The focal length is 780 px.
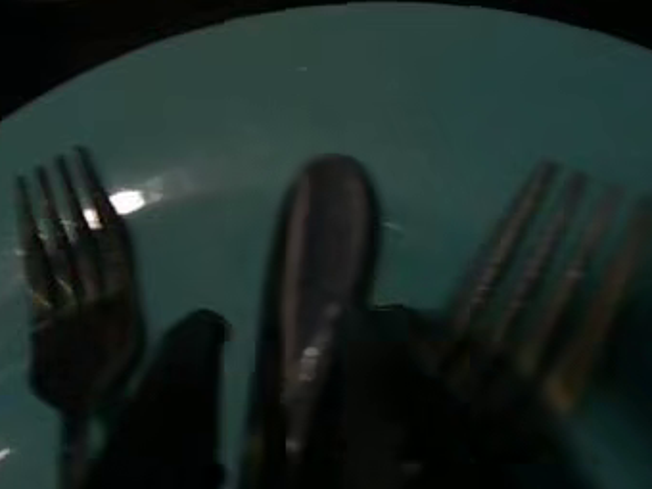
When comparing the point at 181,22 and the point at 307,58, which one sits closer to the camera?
the point at 307,58

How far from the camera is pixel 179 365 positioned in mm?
85

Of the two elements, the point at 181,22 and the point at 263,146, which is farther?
the point at 181,22

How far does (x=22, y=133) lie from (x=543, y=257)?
97 millimetres

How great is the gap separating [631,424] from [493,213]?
0.107 ft

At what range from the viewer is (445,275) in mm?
116

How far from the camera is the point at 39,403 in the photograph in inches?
5.53

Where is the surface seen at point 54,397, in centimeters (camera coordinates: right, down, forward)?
(-4.4, 2.5, 12.4)

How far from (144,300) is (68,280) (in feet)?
0.048

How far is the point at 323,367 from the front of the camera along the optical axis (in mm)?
101

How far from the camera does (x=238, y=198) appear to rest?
0.433ft

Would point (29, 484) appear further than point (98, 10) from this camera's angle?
No

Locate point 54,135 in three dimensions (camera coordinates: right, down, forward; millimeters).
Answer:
(-52, -21, 142)

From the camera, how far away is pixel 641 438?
0.102 meters

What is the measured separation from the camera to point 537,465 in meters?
0.103

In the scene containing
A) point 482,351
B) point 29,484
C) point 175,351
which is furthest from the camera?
point 29,484

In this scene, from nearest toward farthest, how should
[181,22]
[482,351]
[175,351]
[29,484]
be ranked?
[175,351] < [482,351] < [29,484] < [181,22]

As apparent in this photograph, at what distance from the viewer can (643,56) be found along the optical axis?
5.24 inches

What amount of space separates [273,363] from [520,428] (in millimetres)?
33

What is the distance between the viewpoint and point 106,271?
0.131 m

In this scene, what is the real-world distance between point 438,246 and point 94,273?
0.058 meters

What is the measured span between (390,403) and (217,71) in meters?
0.078

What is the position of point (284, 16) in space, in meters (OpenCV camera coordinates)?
(-0.008, -0.042, 0.140)
